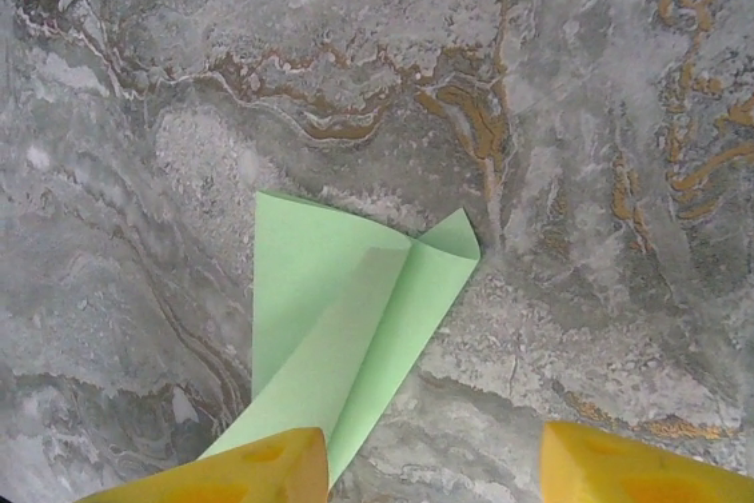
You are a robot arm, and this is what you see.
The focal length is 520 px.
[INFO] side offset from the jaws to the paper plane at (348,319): Left by 2.6cm
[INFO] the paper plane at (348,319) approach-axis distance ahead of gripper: 7.1cm
